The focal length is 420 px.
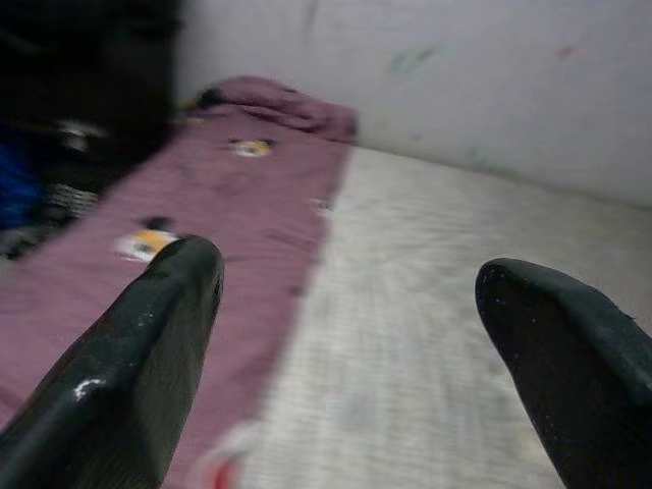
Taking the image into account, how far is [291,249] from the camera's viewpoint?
0.745 metres

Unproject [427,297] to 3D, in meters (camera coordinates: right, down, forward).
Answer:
(0.175, 0.095, 0.725)

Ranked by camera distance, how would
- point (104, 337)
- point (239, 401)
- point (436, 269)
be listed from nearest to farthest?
point (104, 337) < point (239, 401) < point (436, 269)

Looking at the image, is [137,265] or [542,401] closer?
[542,401]

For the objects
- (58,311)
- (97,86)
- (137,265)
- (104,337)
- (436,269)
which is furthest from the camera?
(97,86)

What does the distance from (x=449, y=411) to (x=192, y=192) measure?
0.631 meters

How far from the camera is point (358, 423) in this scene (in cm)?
49.7

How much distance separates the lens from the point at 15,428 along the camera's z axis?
2.03 inches

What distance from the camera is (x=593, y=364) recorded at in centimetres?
6.3

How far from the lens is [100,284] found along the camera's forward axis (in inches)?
23.39

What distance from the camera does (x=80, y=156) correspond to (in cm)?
105.9

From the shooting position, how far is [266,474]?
1.400 ft

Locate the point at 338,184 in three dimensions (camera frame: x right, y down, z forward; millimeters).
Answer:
(27, -149, 1044)

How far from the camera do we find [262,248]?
2.402 feet

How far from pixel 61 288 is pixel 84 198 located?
528 mm

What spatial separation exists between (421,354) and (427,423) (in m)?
0.116

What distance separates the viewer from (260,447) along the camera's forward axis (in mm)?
449

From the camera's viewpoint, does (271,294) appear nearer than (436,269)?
Yes

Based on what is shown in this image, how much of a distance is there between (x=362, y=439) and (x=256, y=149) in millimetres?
779

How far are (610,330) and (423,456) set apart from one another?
47.8cm

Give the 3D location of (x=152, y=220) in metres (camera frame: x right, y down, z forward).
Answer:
(-0.322, -0.043, 0.758)

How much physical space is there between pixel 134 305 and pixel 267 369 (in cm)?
47.7
